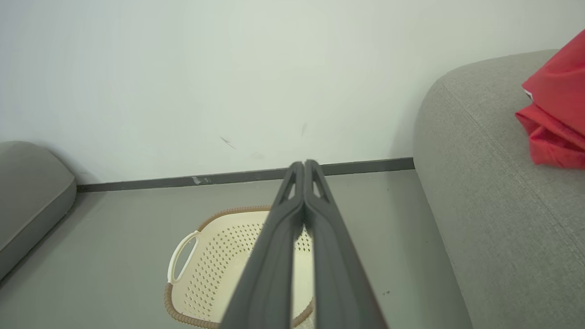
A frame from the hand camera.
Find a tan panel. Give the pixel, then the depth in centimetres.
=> Not in view
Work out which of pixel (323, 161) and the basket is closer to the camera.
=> The basket
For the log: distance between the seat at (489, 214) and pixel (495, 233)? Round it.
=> Roughly 2 centimeters
